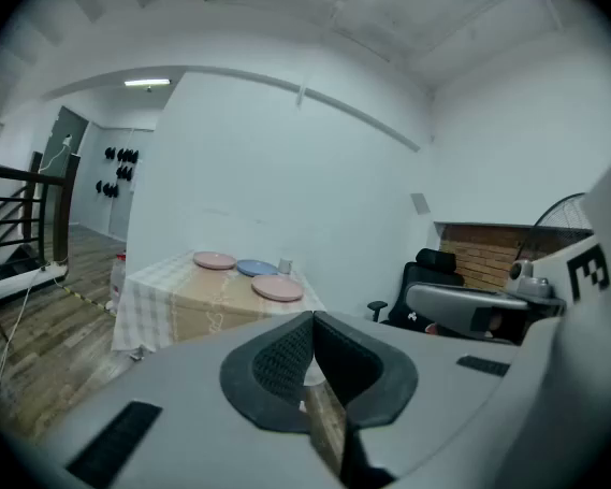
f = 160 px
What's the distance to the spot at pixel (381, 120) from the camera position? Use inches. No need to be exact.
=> The spot at pixel (381, 120) has a depth from the camera of 44 in.
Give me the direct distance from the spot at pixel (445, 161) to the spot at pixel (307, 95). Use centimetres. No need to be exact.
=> Measured point to point, the spot at pixel (445, 161) and the spot at pixel (307, 95) are 142 cm apart.
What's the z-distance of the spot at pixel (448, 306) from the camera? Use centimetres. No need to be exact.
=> The depth of the spot at pixel (448, 306) is 10 cm.
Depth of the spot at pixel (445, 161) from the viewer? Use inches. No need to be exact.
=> The distance between the lens and the spot at pixel (445, 161) is 46 in.
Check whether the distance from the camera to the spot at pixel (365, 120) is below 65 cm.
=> Nope.
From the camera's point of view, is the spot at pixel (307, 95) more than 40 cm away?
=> Yep.
